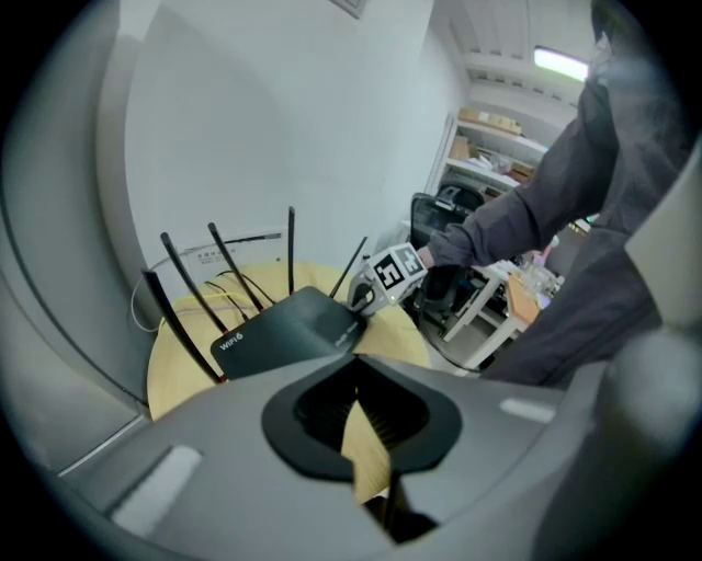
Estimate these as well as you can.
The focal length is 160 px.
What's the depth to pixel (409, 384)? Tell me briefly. Pixel (409, 384) lies at roughly 6.8 cm from the camera.
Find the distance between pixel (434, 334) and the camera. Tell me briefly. Measured from the camera, pixel (434, 334) is 138.9 cm away.
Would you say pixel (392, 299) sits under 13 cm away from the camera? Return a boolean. false
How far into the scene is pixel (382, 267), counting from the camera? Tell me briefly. The depth of pixel (382, 267) is 28.1 cm.
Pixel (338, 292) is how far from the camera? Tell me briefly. The distance from the camera to pixel (338, 292) is 46.3 cm.
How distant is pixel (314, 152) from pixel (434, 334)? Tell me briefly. As the crow flies, pixel (434, 334) to pixel (314, 152) is 157.9 cm.
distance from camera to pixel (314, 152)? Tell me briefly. From the viewpoint of this photo, pixel (314, 152) is 44.8 cm away.
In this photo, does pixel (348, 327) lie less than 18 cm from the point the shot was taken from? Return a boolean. false
